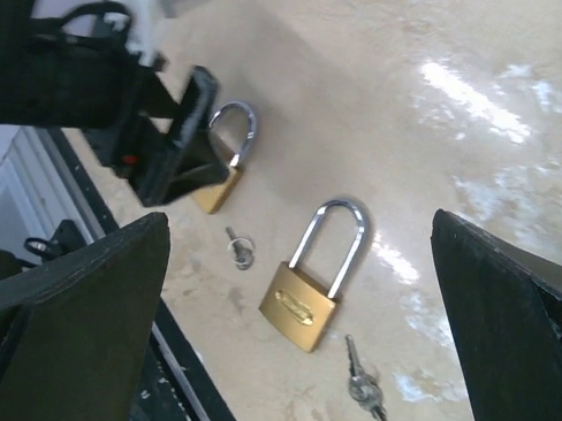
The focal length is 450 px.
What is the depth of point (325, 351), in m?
0.340
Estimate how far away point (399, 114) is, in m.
0.335
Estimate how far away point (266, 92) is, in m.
0.407
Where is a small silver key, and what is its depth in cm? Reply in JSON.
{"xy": [364, 389], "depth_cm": 31.8}
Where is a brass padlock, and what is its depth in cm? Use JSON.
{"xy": [297, 304], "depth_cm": 34.2}
